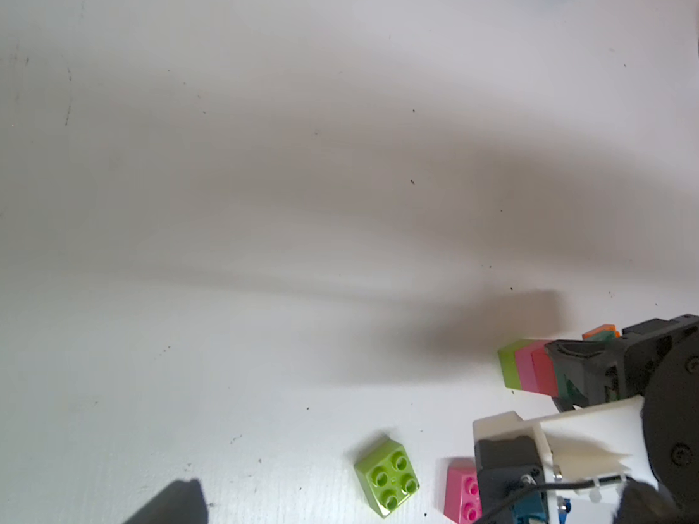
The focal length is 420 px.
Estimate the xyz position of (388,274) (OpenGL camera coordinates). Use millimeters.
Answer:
(31, -8, -313)

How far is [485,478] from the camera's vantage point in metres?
0.20

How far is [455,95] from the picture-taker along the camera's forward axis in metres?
0.36

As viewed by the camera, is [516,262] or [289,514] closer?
[289,514]

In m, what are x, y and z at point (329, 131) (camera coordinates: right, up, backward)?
(-0.012, 0.088, -0.310)

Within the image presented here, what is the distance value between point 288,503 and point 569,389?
192 mm

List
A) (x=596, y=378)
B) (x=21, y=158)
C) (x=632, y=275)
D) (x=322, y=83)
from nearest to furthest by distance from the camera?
(x=596, y=378) < (x=21, y=158) < (x=322, y=83) < (x=632, y=275)

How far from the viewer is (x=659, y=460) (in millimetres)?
133

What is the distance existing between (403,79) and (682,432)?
0.29m

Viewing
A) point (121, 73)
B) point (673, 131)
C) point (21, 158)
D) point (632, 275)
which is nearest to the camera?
point (21, 158)

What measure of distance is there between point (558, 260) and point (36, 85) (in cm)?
39.7

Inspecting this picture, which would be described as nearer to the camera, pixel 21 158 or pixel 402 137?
pixel 21 158

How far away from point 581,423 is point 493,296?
16.0 centimetres

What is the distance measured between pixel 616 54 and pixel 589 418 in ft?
1.46

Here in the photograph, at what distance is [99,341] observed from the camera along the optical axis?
0.25 metres

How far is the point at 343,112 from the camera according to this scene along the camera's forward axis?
0.32m

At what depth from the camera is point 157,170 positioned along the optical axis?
267 mm

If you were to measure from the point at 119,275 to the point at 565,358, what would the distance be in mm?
271

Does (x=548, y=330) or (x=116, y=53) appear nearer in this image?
(x=116, y=53)

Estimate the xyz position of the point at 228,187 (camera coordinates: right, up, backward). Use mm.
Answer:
(-73, 44, -280)

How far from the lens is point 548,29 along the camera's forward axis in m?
0.41

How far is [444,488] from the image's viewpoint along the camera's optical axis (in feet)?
1.01

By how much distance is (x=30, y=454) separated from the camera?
23.1 centimetres
